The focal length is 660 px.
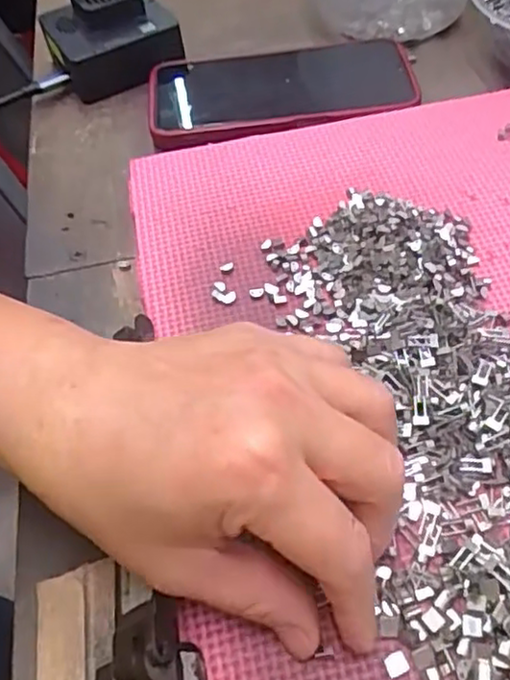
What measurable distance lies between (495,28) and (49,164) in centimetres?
29.0

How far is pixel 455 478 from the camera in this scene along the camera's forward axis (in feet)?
0.818

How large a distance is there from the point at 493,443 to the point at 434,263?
0.305 feet

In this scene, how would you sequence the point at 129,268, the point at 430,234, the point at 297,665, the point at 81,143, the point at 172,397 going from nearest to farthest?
1. the point at 172,397
2. the point at 297,665
3. the point at 430,234
4. the point at 129,268
5. the point at 81,143

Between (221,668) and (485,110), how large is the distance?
1.070ft

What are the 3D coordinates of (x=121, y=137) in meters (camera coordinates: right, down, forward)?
(-0.084, -0.128, 0.417)

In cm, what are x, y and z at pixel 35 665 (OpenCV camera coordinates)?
(-7.7, 11.4, 24.6)

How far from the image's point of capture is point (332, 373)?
213 millimetres

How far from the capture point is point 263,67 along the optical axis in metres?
0.434

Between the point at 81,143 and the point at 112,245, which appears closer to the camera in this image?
the point at 112,245

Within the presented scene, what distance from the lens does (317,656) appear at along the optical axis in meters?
0.222

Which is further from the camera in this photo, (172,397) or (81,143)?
(81,143)

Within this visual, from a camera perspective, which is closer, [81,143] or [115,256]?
[115,256]

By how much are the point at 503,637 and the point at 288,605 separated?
0.234ft

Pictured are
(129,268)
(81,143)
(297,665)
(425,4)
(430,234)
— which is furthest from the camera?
(425,4)

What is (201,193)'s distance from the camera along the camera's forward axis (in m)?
0.357

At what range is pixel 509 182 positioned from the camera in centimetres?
34.2

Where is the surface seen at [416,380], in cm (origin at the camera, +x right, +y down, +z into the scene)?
(6.6, 1.7, 26.9)

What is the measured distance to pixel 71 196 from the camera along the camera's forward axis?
1.271 ft

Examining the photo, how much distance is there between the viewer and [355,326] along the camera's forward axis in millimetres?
293

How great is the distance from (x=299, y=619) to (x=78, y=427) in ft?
0.305

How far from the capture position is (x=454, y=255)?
31.0 cm

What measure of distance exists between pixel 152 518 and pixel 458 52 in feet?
1.321
